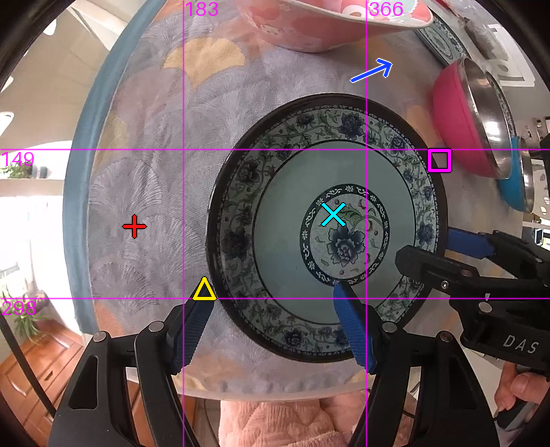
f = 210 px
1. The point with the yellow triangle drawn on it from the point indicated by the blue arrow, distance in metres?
0.229 meters
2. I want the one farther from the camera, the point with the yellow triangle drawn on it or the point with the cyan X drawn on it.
The point with the cyan X drawn on it
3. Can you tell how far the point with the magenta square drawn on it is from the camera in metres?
0.143 meters
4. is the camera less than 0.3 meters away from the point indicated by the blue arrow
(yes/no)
Yes
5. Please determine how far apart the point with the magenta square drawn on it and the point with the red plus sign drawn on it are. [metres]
0.254 meters
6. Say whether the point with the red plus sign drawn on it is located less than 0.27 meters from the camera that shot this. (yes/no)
Yes
